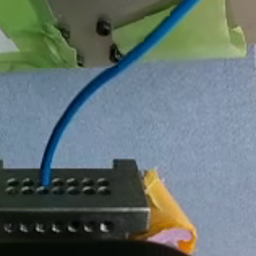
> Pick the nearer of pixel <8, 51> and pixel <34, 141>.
pixel <8, 51>
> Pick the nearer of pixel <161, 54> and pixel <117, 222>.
pixel <117, 222>
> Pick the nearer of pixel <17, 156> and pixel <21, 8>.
pixel <21, 8>
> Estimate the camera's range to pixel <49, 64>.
37.9 centimeters
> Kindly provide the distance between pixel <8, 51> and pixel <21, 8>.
5.7 centimeters
